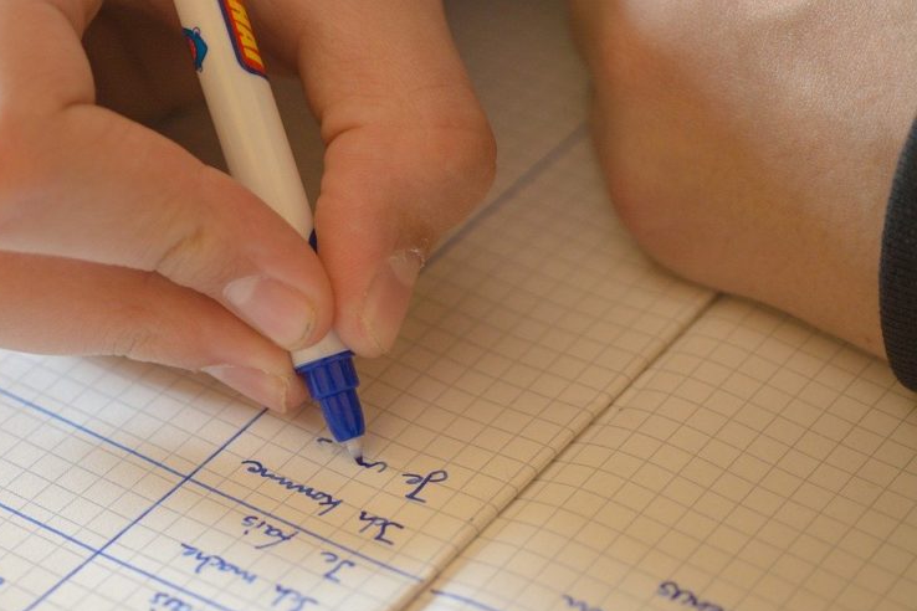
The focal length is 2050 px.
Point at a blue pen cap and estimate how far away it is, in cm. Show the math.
Position in the image: (336, 393)
Opposite edges: (323, 359), (352, 437)
Apparent size = √((352 − 323)² + (437 − 359)²) = 83 px
Actual size ≈ 1.3 cm
Distance from the camera = focal length × actual size / apparent size = 2050 × 1.3 / 83 = 32.1 cm
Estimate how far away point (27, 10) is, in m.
0.303
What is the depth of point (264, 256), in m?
0.306
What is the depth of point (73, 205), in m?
0.292
